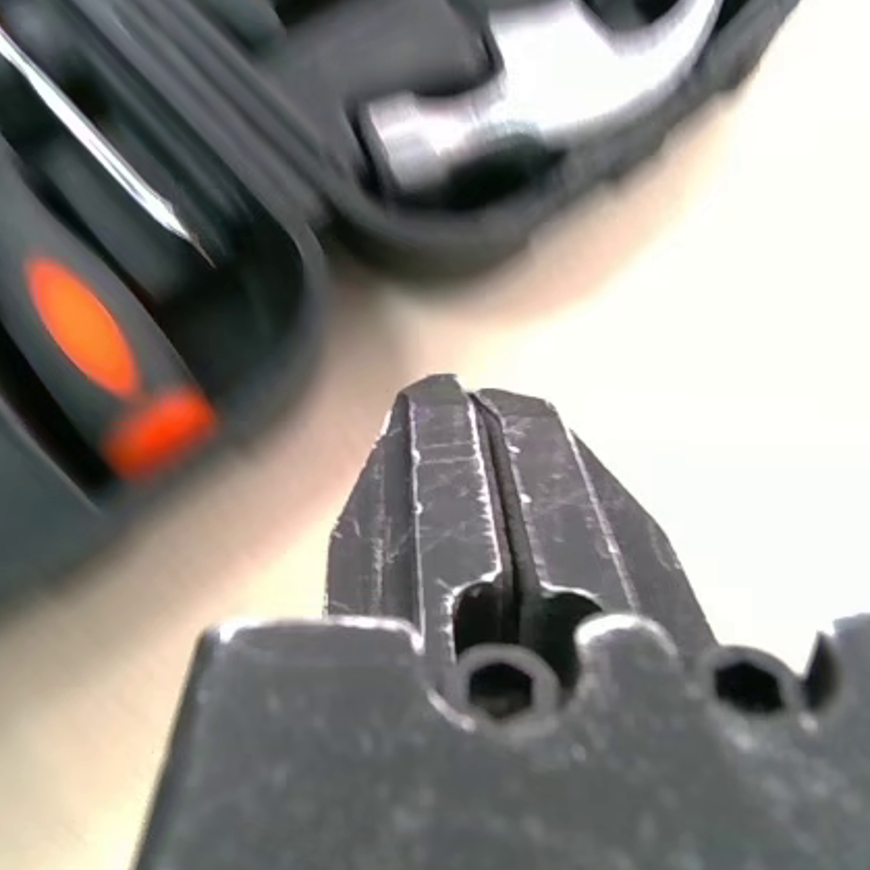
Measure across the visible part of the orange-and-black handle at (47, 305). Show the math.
True size ≈ 2.3 cm
Edge pixels: (7, 334), (105, 264)
Size in pixels = √((105 - 7)² + (334 - 264)²) = 120 px
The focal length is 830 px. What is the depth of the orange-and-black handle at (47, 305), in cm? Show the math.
Depth = focal length · true size / size in pixels = 830 · 2.3 / 120 = 15.9 cm
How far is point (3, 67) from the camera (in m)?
0.189
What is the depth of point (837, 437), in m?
0.173
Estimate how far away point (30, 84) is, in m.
0.188
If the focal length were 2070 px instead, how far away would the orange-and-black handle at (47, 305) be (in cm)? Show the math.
Depth = focal length · true size / size in pixels = 2070 · 2.3 / 120 = 39.7 cm
